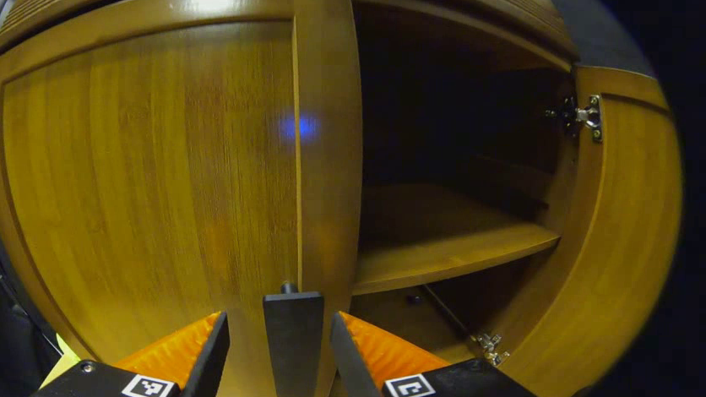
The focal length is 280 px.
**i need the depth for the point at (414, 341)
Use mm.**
It's 396 mm away.

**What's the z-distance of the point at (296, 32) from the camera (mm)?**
About 101 mm.

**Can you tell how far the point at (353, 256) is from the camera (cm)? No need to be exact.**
I'd say 15 cm.

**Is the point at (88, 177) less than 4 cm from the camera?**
no

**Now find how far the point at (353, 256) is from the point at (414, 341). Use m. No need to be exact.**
About 0.36 m, straight-line.

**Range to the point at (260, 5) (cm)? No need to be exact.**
I'd say 9 cm.

